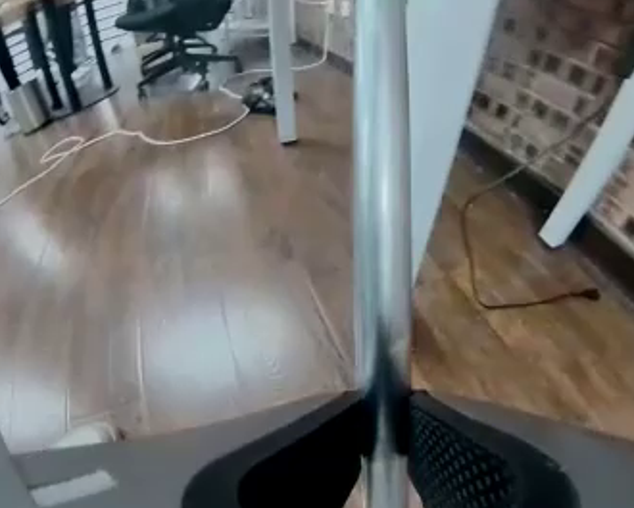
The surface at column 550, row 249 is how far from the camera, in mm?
Approximately 568 mm.
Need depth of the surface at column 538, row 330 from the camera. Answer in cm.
Approximately 43.9 cm.
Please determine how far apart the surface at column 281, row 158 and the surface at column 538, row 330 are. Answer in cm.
Approximately 83.0 cm.
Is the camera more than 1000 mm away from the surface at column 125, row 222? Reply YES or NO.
NO.
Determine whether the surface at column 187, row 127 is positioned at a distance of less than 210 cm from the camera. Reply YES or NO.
YES.
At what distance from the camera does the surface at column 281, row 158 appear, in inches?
Approximately 35.2 in.
